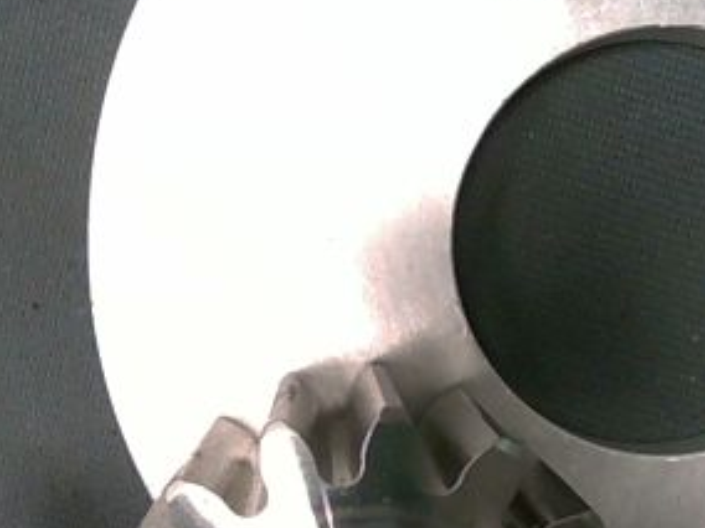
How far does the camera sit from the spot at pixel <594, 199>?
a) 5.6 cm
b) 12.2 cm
b

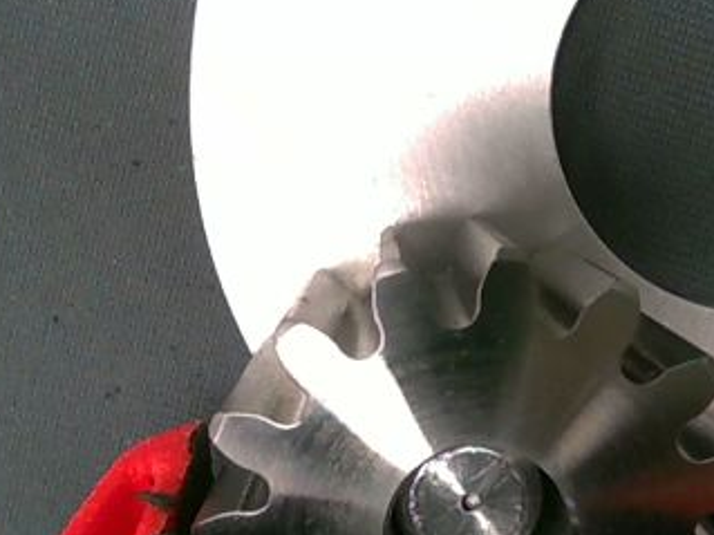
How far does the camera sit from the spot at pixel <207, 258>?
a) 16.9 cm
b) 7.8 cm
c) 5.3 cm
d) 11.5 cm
d

